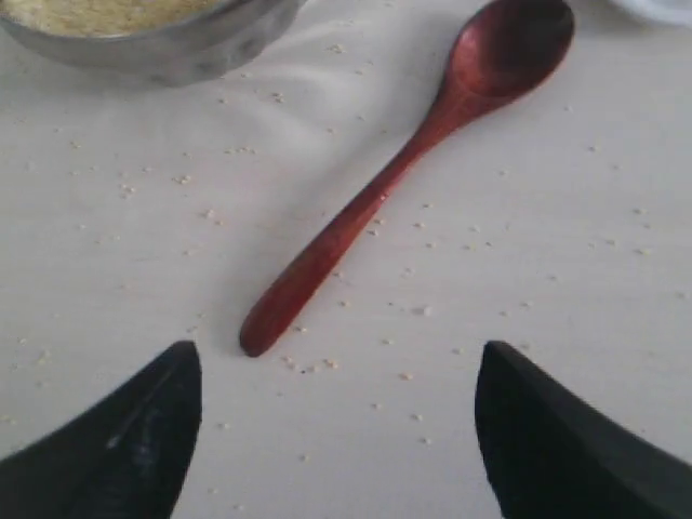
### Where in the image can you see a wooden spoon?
369,207

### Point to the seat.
This photo doesn't show any seat.

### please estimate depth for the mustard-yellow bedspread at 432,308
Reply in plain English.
I can't answer that: there isn't a mustard-yellow bedspread in the photo.

